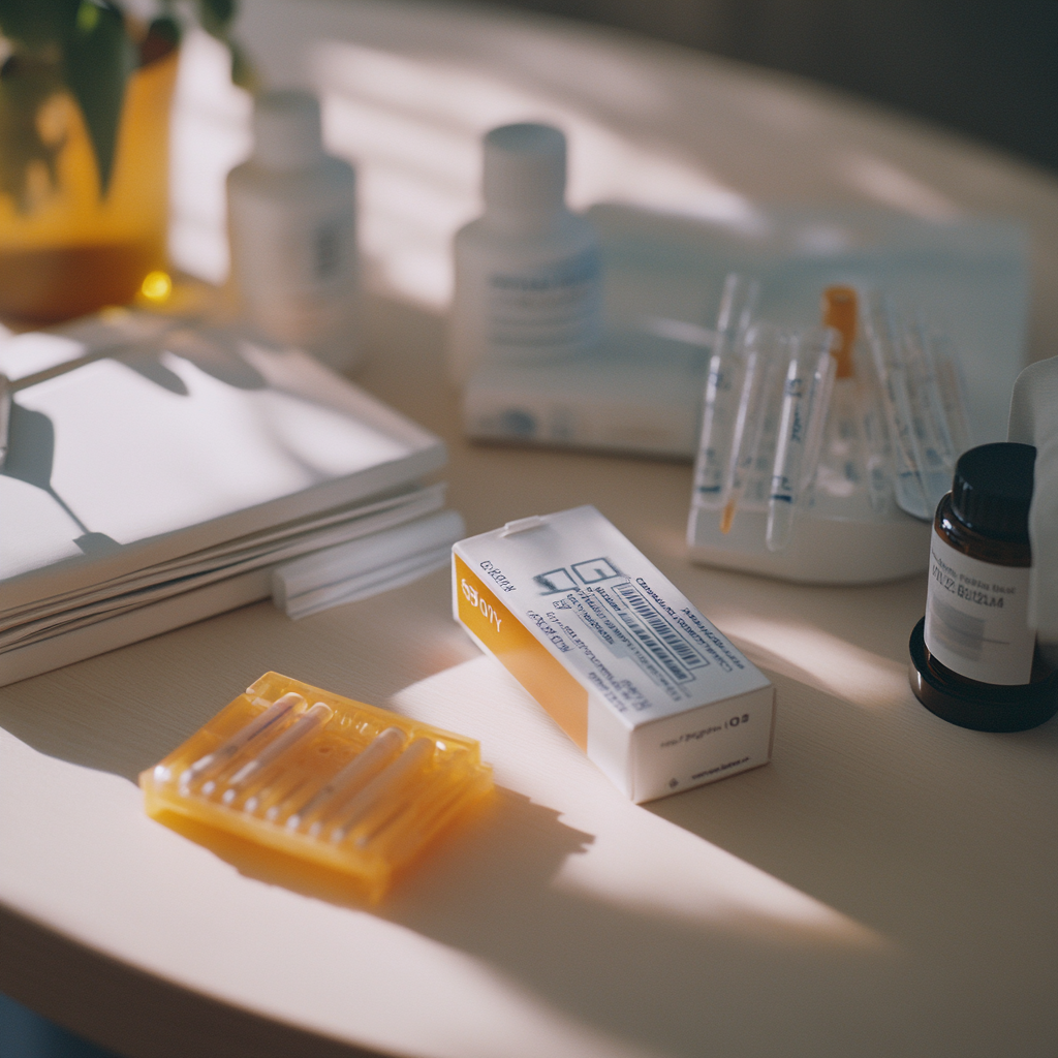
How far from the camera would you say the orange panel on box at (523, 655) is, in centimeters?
About 50.6 cm from the camera.
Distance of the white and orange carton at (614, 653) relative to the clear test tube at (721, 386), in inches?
Close to 5.1 in.
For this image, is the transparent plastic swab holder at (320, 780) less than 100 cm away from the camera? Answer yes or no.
Yes.
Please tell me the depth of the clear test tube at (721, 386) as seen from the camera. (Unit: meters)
About 0.586 m from the camera.
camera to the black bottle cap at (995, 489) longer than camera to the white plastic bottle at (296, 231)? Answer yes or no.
No.
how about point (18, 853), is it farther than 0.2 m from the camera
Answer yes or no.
Yes.
